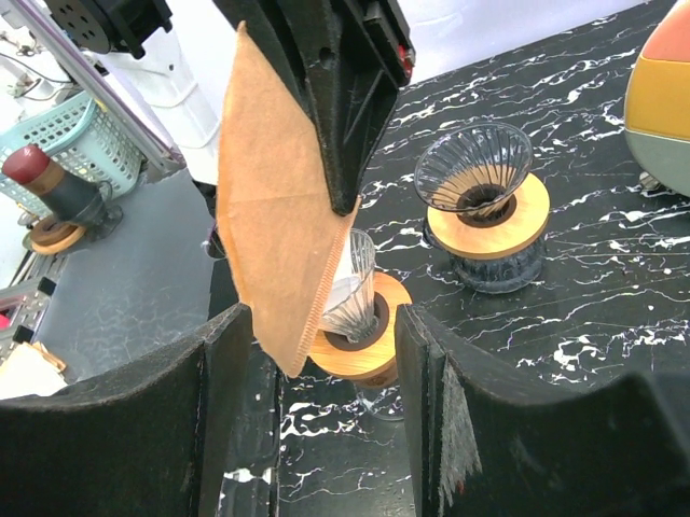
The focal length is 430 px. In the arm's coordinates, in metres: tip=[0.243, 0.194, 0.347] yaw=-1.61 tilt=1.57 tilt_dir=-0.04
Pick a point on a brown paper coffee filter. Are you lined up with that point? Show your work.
Brown paper coffee filter: pixel (281, 232)
Spot straight below the gripper: (448, 492)
Error right in the picture ≈ -0.024 m
Error up in the picture ≈ 0.052 m
Picture right, in the arm's axes = (cos(yaw), sin(yaw)) = (cos(-1.61), sin(-1.61)) = (-0.039, -0.999)
Picture up, in the arm's axes = (-sin(yaw), cos(yaw)) = (0.999, -0.039)
Move = error right × picture right + error up × picture up = -0.024 × (-0.039, -0.999) + 0.052 × (0.999, -0.039) = (0.053, 0.022) m
Goal = tip + move = (0.243, 0.194) + (0.053, 0.022) = (0.296, 0.216) m
Length of the move = √(0.053² + 0.022²) = 0.057 m
Lined up (within 0.02 m)? 0.057 ≥ 0.02, so no
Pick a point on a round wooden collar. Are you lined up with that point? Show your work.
Round wooden collar: pixel (509, 237)
Spot straight below the gripper: (448, 492)
Error right in the picture ≈ 0.105 m
Error up in the picture ≈ 0.190 m
Picture right, in the arm's axes = (cos(yaw), sin(yaw)) = (cos(-1.61), sin(-1.61)) = (-0.039, -0.999)
Picture up, in the arm's axes = (-sin(yaw), cos(yaw)) = (0.999, -0.039)
Move = error right × picture right + error up × picture up = 0.105 × (-0.039, -0.999) + 0.190 × (0.999, -0.039) = (0.186, -0.112) m
Goal = tip + move = (0.243, 0.194) + (0.186, -0.112) = (0.429, 0.082) m
Length of the move = √(0.186² + (-0.112)²) = 0.217 m
Lined up (within 0.02 m)? 0.217 ≥ 0.02, so no
